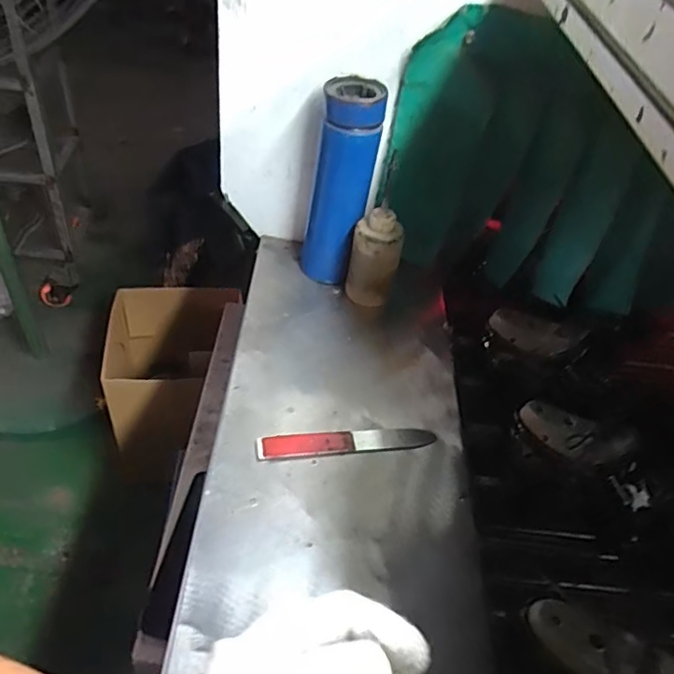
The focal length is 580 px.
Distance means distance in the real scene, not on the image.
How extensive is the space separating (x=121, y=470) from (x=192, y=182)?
74.4cm

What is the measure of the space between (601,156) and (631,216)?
7.8 centimetres

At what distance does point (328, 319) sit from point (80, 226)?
134.6cm

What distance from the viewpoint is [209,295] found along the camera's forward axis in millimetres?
1215

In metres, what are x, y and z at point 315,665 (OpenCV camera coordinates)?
(-0.010, 0.160, 0.284)

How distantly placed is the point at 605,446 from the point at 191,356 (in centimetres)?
97.9

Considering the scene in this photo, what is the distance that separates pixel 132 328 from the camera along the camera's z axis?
1.22 metres

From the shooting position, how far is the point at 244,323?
63.0 centimetres

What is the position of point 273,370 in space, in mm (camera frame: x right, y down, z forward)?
(-64, 34, 593)

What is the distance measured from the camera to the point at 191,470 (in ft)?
2.04

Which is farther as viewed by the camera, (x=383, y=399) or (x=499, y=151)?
(x=499, y=151)

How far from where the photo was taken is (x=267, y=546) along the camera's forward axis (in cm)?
46.0

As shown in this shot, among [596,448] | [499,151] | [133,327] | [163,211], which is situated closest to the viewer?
[596,448]

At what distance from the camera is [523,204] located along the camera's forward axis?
2.222 feet

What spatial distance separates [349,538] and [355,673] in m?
0.19

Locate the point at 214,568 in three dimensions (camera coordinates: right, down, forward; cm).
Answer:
(-9.3, 17.6, 44.3)

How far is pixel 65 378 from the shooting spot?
1416 mm

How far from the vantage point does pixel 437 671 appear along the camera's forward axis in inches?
16.05

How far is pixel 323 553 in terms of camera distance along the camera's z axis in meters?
0.46

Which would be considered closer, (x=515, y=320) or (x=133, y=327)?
(x=515, y=320)

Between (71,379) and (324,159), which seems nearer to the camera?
(324,159)

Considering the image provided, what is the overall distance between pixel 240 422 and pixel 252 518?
0.317 feet

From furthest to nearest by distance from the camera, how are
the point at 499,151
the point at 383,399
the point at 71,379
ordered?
the point at 71,379 → the point at 499,151 → the point at 383,399
